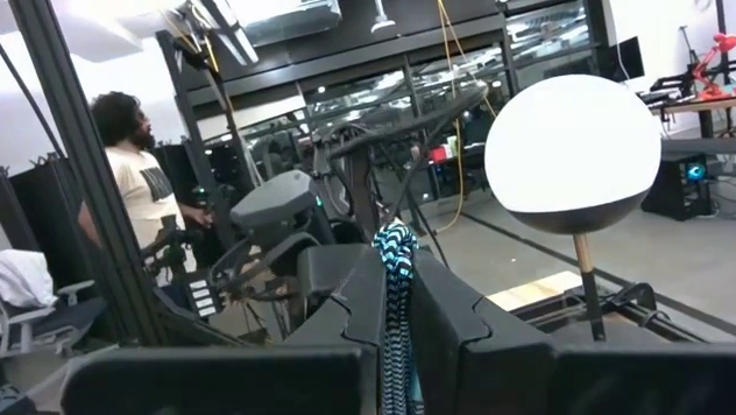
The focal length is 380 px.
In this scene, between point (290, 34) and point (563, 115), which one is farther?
point (290, 34)

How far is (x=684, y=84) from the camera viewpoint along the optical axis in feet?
9.792

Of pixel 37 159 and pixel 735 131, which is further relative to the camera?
pixel 37 159

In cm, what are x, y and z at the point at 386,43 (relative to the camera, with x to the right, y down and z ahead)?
(22.3, -202.5, 466.5)

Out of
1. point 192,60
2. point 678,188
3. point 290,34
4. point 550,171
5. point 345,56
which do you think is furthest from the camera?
point 345,56

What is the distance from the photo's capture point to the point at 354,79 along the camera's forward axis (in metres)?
4.824

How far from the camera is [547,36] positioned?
4.838 m

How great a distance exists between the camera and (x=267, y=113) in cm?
483.2

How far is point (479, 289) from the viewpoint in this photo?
8.786 feet

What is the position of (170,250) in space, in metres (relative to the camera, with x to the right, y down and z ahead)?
(-0.862, 0.185, 1.645)

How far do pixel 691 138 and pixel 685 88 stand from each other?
40.2 centimetres

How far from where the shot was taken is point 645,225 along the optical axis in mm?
2946

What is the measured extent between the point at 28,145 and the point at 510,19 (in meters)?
5.364

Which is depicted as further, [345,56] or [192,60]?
[345,56]

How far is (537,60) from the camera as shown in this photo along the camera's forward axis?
4.868m

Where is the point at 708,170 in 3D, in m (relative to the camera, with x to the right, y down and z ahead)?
(2.547, -0.274, 2.821)

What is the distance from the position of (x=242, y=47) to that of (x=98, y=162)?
3196mm

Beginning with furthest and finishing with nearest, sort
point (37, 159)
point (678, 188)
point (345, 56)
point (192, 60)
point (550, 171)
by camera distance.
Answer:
point (345, 56), point (37, 159), point (678, 188), point (192, 60), point (550, 171)

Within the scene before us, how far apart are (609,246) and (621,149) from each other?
2.789 meters

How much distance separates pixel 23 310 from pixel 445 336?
3553 millimetres

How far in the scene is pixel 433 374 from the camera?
0.076 metres

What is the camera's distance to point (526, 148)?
46.3 centimetres

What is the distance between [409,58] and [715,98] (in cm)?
306.4
